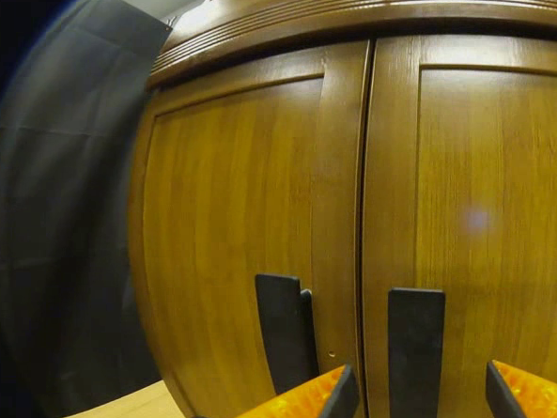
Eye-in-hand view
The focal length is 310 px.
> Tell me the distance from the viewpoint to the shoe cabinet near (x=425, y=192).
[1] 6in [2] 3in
1
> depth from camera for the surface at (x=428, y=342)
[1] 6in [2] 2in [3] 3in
1
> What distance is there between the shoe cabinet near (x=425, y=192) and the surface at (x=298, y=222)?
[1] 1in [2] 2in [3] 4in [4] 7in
3
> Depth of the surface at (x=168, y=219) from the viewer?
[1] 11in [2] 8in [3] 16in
1
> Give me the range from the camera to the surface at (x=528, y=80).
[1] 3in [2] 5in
2
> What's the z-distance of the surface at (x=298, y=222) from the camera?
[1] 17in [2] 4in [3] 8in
3
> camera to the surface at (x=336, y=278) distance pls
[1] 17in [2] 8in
2
